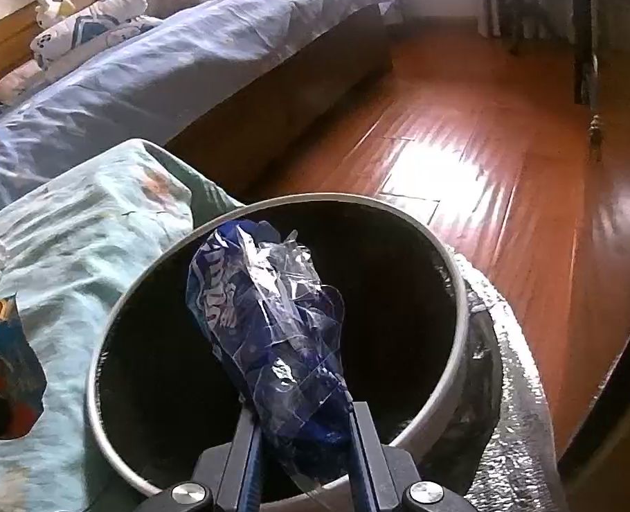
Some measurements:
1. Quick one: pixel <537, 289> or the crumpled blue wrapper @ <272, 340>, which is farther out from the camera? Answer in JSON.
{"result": "pixel <537, 289>"}
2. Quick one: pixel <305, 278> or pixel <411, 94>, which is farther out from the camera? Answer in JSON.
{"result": "pixel <411, 94>"}
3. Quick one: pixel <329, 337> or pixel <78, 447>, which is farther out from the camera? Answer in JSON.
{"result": "pixel <78, 447>"}
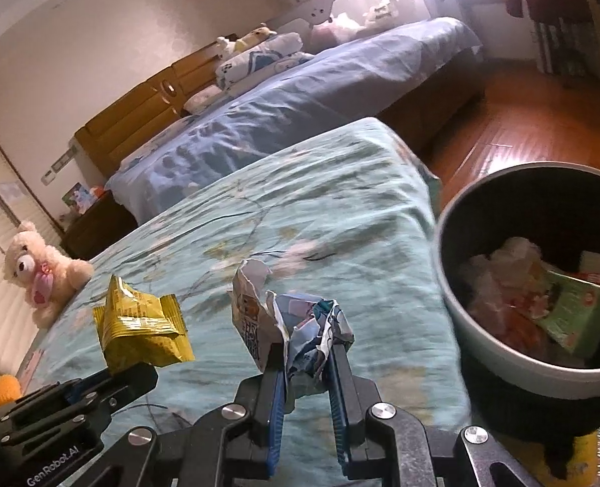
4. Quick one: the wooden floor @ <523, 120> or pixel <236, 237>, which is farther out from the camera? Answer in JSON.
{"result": "wooden floor @ <523, 120>"}
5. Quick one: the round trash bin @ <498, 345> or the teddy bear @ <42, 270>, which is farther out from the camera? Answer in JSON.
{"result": "teddy bear"}
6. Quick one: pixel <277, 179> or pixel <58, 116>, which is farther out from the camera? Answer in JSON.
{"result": "pixel <58, 116>"}
